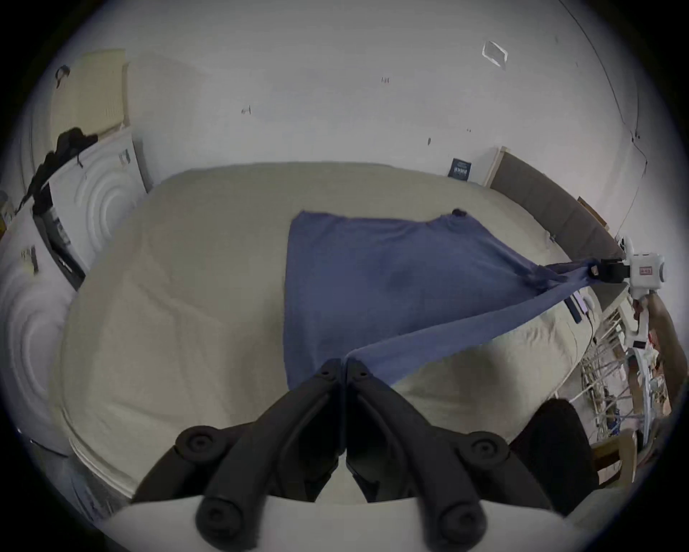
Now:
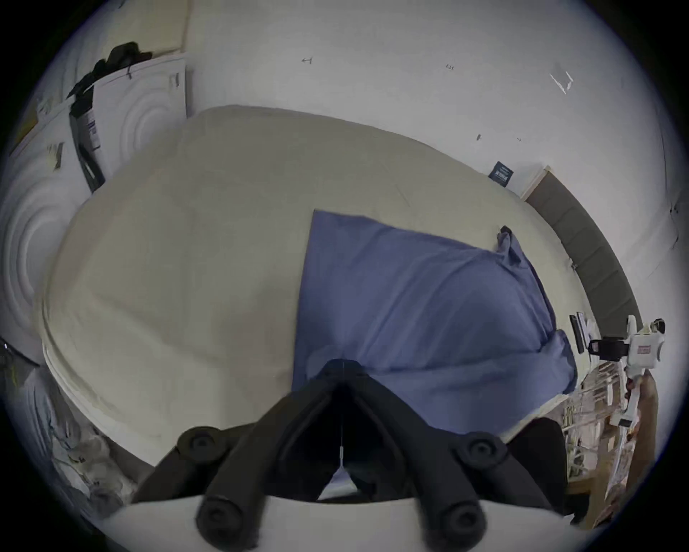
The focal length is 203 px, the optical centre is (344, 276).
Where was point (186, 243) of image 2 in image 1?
[177, 343]
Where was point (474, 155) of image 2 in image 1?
[429, 160]
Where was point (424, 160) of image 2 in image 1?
[381, 184]
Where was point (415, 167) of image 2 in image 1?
[373, 196]
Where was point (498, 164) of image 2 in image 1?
[455, 161]
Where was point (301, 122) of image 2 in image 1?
[255, 176]
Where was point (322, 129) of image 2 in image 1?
[276, 179]
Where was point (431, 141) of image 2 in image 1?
[384, 159]
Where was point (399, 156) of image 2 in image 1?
[356, 189]
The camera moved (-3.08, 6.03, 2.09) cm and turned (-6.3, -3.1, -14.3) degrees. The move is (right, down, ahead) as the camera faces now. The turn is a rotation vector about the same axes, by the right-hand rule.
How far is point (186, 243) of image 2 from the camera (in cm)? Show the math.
Match in image 1: (177, 343)
Lens distortion: too large to triangulate
Depth by eye ≈ 23.9 cm
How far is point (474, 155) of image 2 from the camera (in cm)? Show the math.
Match in image 1: (429, 160)
Lens distortion: too large to triangulate
Depth by eye ≈ 91.0 cm
